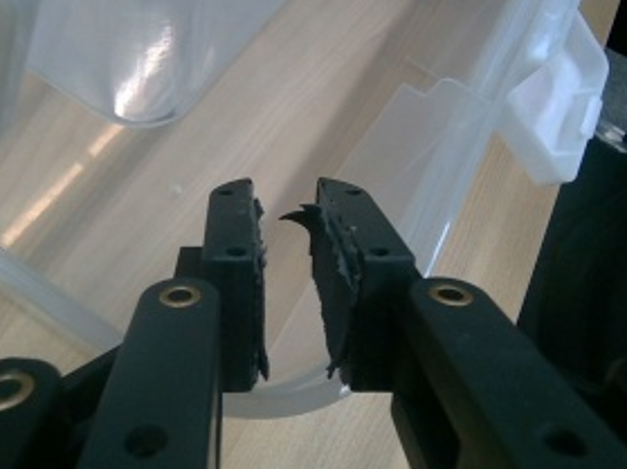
Depth difference? pixel (x=383, y=414) vs. pixel (x=34, y=344).
a. 3.2 centimetres b. 1.5 centimetres
Answer:
a
Pixel (x=383, y=414) is how far from pixel (x=84, y=194)?
a. 9.8 centimetres b. 14.8 centimetres
Answer:
b
what is distance of pixel (x=553, y=37) to the camera
a. 7.0 centimetres b. 15.1 centimetres c. 3.3 centimetres
Answer:
b
If I'm looking through this camera, how far away is pixel (x=610, y=108)?
a. 276.8 centimetres b. 134.3 centimetres
Answer:
b
What distance separates pixel (x=84, y=194) from the camera?
a. 9.7 centimetres b. 5.0 centimetres c. 18.8 centimetres
Answer:
c
Find the real distance, not the image one, between pixel (x=610, y=108) and pixel (x=502, y=191).
a. 66.4 centimetres b. 130.1 centimetres c. 33.9 centimetres
Answer:
b
From where this photo was taken, how far away is pixel (x=34, y=59)?
a. 20.5 centimetres b. 11.3 centimetres c. 6.2 centimetres
Answer:
a
